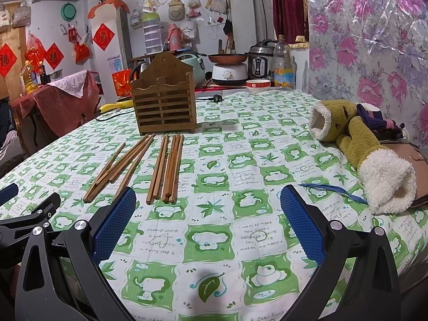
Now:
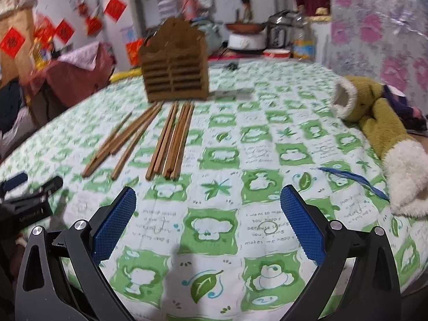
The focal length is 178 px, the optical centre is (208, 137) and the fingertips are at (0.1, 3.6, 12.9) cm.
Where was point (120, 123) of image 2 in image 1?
[115, 152]
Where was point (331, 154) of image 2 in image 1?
[310, 172]
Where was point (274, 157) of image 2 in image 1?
[259, 179]
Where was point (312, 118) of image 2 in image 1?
[292, 142]
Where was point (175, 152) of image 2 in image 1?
[171, 179]
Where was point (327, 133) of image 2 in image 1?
[306, 155]
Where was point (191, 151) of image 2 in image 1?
[185, 178]
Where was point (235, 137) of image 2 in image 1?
[223, 164]
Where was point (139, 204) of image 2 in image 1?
[143, 224]
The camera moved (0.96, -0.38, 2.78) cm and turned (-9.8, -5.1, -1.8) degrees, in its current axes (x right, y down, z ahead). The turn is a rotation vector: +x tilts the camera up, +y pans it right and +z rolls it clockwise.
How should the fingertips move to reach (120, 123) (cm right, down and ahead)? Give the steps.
Same point in image 1: (115, 152)
Lens distortion: too large to triangulate
Depth by eye ≈ 27.6 cm
Right of the camera ≈ -14.9 cm
Down from the camera ≈ -2.5 cm
From the fingertips = (right, down, depth) - fingertips = (-14.9, -2.5, 27.6) - (0.1, 3.6, 12.9) = (-15.0, -6.1, 14.7) cm
Would the fingertips close on that exact spot? no
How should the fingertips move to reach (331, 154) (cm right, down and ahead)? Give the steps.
Same point in image 1: (310, 172)
Lens distortion: too large to triangulate
Depth by eye ≈ 18.1 cm
Right of the camera ≈ 15.2 cm
Down from the camera ≈ 2.1 cm
From the fingertips = (right, down, depth) - fingertips = (15.2, 2.1, 18.1) - (0.1, 3.6, 12.9) = (15.1, -1.5, 5.2) cm
Would the fingertips close on that exact spot? no
